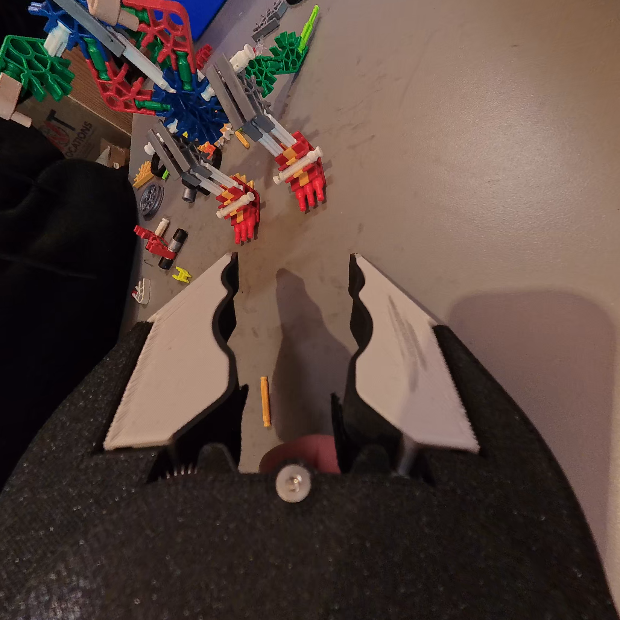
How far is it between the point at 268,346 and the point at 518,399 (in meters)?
0.119

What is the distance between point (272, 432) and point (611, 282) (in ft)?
0.499

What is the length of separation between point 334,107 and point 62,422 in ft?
0.682

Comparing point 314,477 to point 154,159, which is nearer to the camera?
point 314,477

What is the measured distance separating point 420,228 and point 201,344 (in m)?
0.109

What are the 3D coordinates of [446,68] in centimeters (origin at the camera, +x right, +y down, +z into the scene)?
(6.8, -12.1, 14.6)

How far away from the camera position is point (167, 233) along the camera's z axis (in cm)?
27.9

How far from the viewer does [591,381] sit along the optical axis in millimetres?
100

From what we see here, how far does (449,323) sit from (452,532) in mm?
88

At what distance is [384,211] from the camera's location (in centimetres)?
15.2

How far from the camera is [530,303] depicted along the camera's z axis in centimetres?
11.2

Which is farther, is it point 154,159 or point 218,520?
point 154,159

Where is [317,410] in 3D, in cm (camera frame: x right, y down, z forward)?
(0.3, 4.8, 15.3)

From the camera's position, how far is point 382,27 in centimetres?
17.5

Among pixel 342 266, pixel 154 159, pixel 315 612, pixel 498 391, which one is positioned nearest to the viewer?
pixel 315 612

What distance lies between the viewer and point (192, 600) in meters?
0.042

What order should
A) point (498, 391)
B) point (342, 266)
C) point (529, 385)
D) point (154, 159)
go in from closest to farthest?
point (498, 391), point (529, 385), point (342, 266), point (154, 159)

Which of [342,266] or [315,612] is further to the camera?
[342,266]

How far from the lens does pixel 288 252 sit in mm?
184

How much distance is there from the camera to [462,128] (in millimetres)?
137

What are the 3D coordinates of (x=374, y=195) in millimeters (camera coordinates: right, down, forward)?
(33, -61, 157)

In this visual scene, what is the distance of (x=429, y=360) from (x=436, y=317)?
51mm

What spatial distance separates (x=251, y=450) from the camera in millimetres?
171
